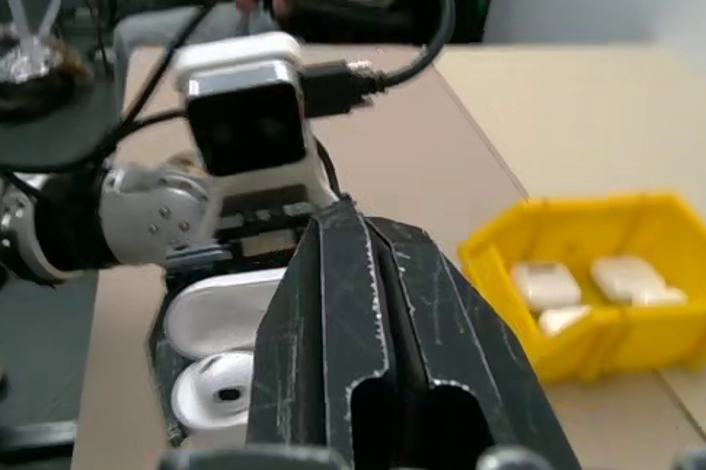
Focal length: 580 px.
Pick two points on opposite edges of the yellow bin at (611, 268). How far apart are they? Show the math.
Actual size: about 13.4 cm
Edges: (562, 199), (679, 363)
Size in the image = sqrt((679 - 562)^2 + (363 - 199)^2) = 201 px
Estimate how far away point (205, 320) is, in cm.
17.8
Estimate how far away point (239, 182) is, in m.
0.224
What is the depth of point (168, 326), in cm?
17.3
